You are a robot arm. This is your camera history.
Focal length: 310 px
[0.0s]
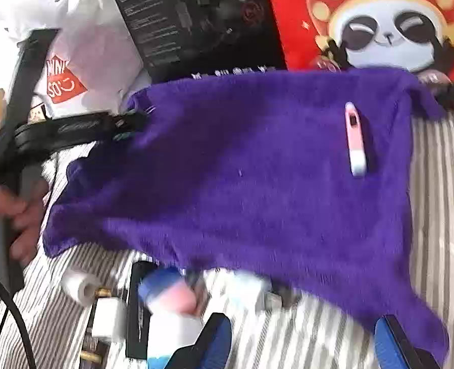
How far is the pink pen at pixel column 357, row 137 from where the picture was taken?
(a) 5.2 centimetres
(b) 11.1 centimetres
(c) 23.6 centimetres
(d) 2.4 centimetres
c
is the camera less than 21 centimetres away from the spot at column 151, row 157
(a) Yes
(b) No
b
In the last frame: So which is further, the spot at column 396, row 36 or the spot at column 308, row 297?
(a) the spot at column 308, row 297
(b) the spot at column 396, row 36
b
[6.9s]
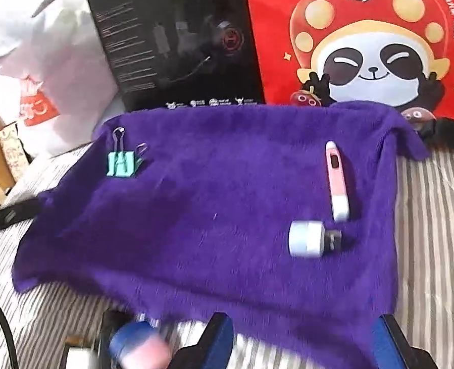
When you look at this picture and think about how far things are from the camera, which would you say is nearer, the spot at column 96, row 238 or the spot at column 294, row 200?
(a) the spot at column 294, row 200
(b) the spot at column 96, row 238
a
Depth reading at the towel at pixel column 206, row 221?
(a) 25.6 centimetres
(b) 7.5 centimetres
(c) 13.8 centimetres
a
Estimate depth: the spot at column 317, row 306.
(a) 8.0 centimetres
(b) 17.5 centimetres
b
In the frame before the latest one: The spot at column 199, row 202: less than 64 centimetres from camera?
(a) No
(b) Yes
b
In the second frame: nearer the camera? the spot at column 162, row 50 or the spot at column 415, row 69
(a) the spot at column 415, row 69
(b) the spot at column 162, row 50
a
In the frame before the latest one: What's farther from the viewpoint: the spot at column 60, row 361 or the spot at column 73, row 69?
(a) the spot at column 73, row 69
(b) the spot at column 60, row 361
a
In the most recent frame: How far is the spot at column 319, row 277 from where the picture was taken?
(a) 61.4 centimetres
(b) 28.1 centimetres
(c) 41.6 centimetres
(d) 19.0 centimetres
d
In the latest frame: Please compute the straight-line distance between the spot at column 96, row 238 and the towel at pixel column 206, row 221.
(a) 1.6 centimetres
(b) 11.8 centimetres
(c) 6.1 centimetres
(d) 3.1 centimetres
b
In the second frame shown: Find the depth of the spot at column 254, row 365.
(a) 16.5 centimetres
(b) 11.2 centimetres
a
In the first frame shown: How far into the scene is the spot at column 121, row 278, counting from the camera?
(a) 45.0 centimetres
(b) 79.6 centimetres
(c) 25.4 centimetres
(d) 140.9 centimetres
c
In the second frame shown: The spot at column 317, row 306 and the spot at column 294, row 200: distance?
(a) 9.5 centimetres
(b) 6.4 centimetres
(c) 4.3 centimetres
a
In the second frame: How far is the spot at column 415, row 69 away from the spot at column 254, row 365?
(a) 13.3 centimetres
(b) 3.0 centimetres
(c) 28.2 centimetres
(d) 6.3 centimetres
c
